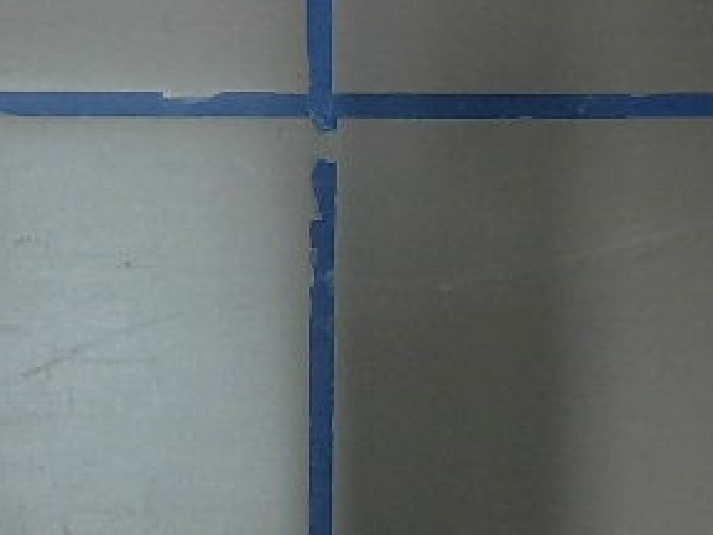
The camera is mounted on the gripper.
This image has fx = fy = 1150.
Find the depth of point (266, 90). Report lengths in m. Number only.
0.46
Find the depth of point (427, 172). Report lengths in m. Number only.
0.47
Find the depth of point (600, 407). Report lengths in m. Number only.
0.49
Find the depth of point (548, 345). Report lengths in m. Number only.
0.48
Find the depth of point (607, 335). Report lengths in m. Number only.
0.48
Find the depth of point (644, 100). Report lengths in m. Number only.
0.46
